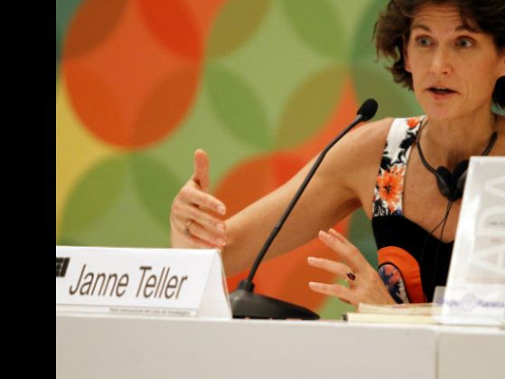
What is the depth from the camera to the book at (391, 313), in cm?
501.5
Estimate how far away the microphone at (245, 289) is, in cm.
522.6
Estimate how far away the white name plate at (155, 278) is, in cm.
507.3
